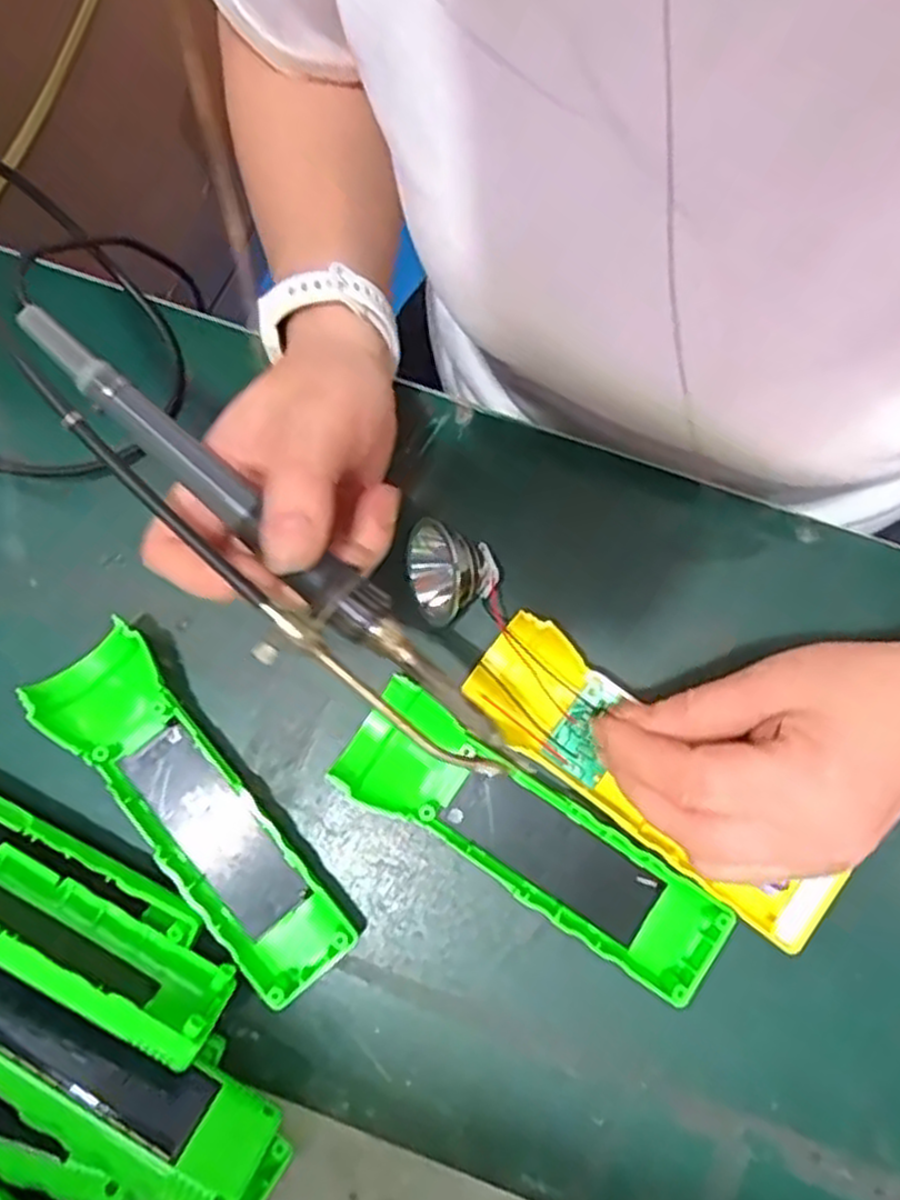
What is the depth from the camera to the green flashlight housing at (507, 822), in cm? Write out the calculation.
Edge pixels: (360, 727), (712, 964)
Actual size parallel to the image plane ≈ 17.1 cm
Size in pixels = √((712 − 360)² + (964 − 727)²) = 424 px
Focal length ≈ 810 px
Distance from the camera = focal length × actual size ÷ size in pixels = 810 × 17.1 ÷ 424 = 32.7 cm
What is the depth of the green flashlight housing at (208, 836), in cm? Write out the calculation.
Edge pixels: (70, 664), (327, 972)
Actual size parallel to the image plane ≈ 16.2 cm
Size in pixels = √((327 − 70)² + (972 − 664)²) = 401 px
Distance from the camera = focal length × actual size ÷ size in pixels = 810 × 16.2 ÷ 401 = 32.7 cm
